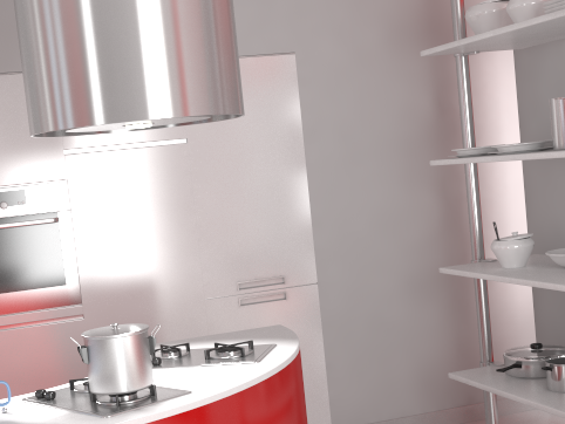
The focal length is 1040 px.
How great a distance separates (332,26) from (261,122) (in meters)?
0.62

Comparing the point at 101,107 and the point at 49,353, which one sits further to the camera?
the point at 49,353

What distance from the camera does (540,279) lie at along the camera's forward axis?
4200 millimetres

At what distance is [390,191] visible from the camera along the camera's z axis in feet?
17.8

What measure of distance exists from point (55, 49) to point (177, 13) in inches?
13.8

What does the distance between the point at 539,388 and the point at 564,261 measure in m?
0.57

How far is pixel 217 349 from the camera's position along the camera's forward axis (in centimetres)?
348

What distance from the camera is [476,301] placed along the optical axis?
512cm

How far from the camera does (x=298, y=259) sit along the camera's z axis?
527 centimetres

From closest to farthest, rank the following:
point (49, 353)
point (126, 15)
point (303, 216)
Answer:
point (126, 15) < point (49, 353) < point (303, 216)

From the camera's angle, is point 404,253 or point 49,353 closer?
point 49,353

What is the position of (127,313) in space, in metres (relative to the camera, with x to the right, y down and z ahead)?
(-0.75, 0.49, 4.99)

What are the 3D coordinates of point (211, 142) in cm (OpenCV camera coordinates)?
(-35, -34, 512)

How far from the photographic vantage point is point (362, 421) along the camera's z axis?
541 centimetres

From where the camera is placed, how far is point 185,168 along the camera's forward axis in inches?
200

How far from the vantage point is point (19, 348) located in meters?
4.83

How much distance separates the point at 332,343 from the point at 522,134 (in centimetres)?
142

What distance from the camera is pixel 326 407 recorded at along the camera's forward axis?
534 centimetres

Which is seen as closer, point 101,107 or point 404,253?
point 101,107

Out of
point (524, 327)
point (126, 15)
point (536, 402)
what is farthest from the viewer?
point (524, 327)

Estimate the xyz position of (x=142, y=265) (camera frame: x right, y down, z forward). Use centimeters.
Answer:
(-68, 26, 502)

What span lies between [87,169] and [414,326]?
74.8 inches

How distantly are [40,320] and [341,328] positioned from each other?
1531mm
